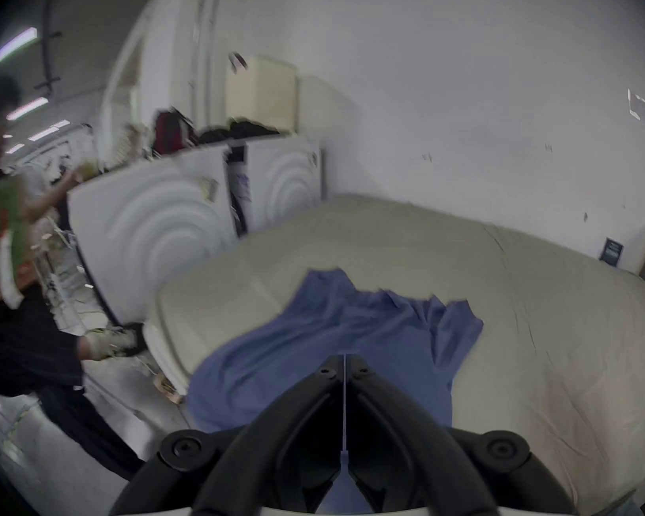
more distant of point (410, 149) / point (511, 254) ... point (410, 149)
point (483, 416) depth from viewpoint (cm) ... 22.1
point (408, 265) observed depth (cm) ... 55.6
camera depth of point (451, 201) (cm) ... 105.5
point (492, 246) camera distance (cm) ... 63.8
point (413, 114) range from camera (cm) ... 94.7
